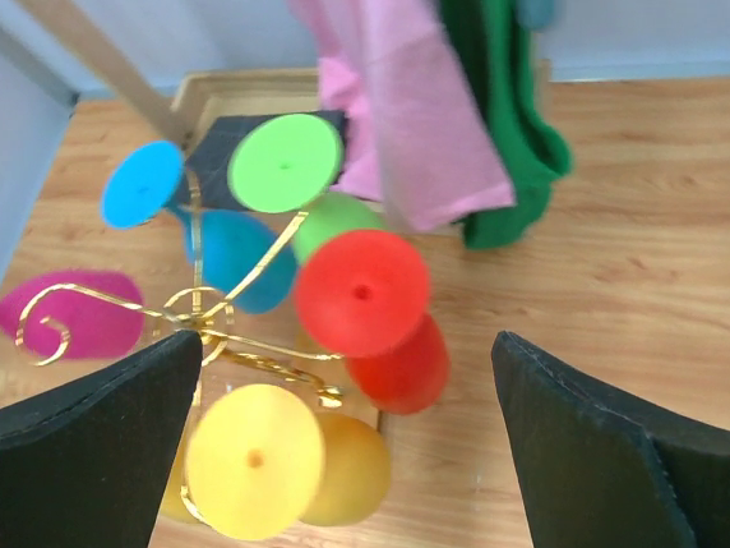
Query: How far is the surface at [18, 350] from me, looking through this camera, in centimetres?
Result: 77.1
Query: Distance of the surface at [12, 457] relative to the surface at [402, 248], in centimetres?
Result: 22.5
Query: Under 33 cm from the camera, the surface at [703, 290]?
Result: no
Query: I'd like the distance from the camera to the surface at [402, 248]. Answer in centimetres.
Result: 28.0
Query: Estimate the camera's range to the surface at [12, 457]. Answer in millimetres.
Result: 71
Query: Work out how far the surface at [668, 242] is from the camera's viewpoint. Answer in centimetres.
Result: 56.9
